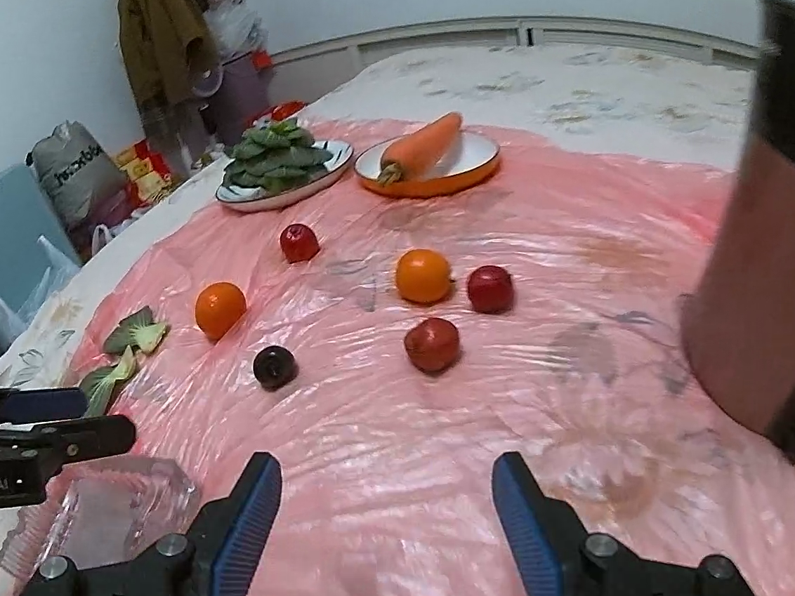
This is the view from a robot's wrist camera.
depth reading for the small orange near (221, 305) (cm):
32
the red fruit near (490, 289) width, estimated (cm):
3
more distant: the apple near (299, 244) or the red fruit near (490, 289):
apple
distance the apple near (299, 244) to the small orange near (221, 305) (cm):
9
